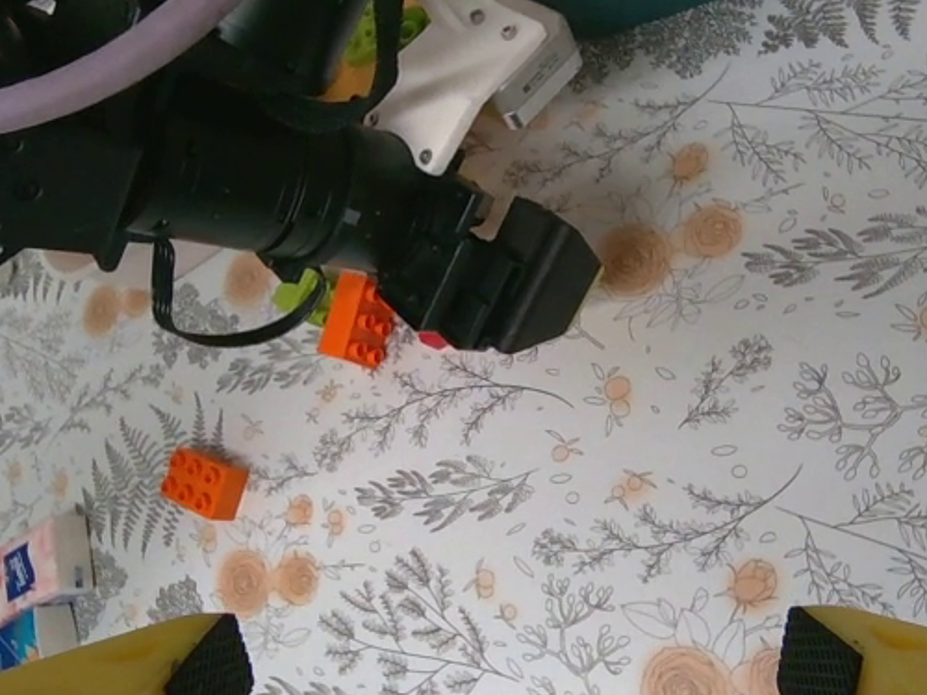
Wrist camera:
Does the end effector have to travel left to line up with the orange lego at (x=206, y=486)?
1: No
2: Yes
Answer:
2
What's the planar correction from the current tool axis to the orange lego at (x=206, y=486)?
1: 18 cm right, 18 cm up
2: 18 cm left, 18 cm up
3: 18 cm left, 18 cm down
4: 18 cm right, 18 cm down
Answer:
3
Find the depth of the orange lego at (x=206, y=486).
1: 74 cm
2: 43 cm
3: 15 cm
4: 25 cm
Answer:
2
